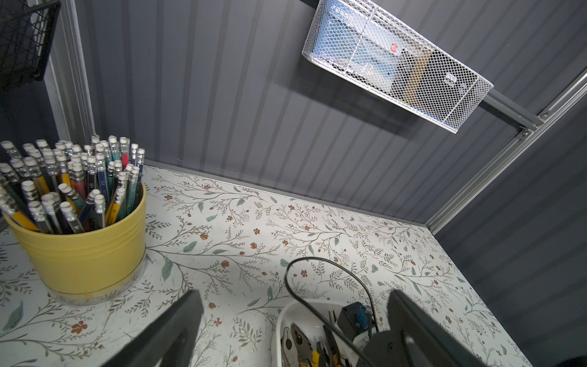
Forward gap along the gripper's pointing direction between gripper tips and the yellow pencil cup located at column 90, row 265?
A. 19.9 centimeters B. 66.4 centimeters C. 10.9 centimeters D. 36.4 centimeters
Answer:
C.
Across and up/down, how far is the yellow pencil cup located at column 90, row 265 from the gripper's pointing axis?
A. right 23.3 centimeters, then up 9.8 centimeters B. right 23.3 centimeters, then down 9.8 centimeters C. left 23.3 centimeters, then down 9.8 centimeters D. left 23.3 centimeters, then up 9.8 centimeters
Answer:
C.
